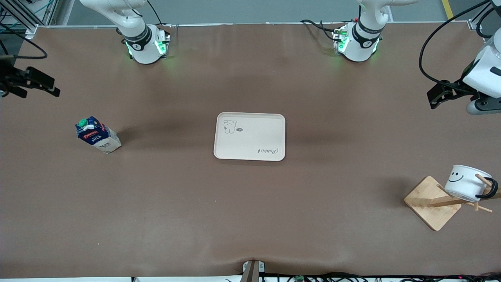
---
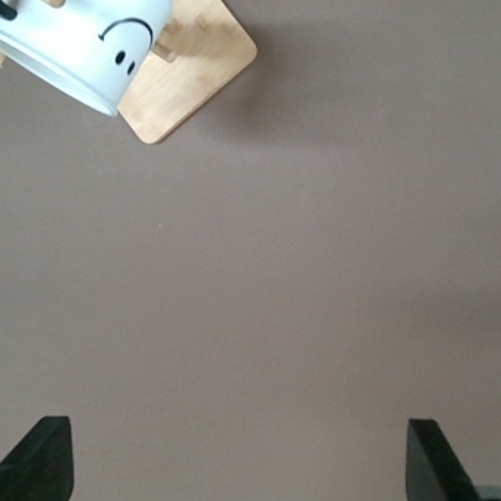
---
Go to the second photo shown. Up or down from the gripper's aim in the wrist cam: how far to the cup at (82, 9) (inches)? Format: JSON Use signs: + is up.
{"up_in": 7.0}

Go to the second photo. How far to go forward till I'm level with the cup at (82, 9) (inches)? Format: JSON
{"result_in": 7.0}

